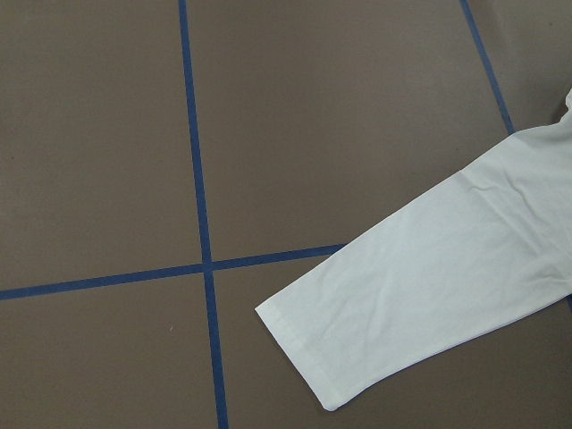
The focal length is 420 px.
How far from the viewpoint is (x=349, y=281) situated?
459 mm

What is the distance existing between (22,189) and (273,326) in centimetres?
32.0

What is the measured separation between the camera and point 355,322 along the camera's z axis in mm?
445

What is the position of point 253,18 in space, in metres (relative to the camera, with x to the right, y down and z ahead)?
(-0.045, -0.269, 0.562)

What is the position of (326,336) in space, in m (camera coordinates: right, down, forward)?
(0.042, 0.126, 0.439)

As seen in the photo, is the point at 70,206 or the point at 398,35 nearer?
the point at 70,206

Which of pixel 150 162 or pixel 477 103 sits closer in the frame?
pixel 150 162

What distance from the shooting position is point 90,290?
1.440 feet

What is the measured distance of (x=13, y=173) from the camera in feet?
1.552

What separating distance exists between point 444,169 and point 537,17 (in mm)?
297

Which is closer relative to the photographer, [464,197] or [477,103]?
[464,197]

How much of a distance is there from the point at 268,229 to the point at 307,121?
147mm

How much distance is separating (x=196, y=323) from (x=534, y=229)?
1.323 ft

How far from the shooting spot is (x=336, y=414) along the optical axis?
0.417 meters

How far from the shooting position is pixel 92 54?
529mm

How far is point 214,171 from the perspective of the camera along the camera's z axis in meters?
0.490

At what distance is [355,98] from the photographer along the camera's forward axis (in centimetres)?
53.3

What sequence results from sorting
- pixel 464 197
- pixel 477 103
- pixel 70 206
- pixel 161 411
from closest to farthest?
pixel 161 411, pixel 70 206, pixel 464 197, pixel 477 103

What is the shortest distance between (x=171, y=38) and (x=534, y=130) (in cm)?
48.3

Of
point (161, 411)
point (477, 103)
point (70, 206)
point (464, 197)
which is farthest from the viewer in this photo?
point (477, 103)

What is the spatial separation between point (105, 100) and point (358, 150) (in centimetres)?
31.7

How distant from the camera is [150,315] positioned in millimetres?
435

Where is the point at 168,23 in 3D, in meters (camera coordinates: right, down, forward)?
(-0.156, -0.256, 0.550)
